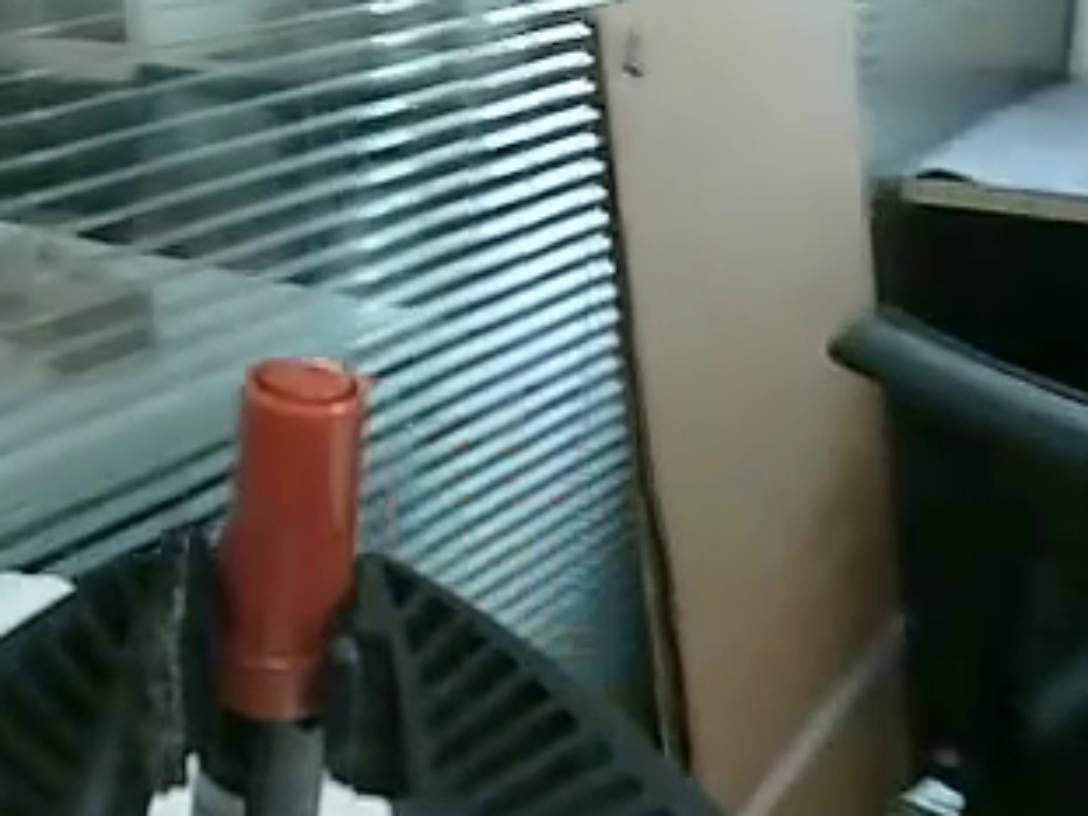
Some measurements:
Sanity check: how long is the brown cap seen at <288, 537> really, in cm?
3 cm.

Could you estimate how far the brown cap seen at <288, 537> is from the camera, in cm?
13 cm.

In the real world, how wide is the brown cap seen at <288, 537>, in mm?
11 mm.

